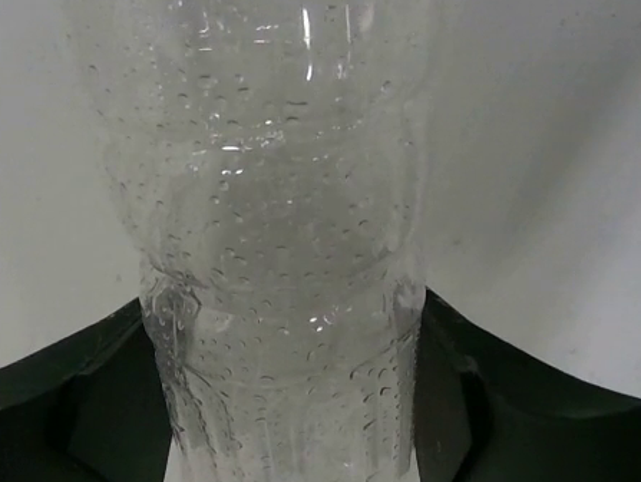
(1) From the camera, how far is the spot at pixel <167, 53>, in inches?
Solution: Approximately 5.1 inches.
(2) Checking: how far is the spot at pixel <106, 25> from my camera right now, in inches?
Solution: Approximately 5.4 inches.
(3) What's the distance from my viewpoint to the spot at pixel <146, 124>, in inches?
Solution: Approximately 5.5 inches.
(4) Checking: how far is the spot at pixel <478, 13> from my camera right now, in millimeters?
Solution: Approximately 126 millimeters.
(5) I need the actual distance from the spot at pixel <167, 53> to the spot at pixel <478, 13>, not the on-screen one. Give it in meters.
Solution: Approximately 0.073 meters.
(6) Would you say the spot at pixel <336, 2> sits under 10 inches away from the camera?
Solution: Yes.
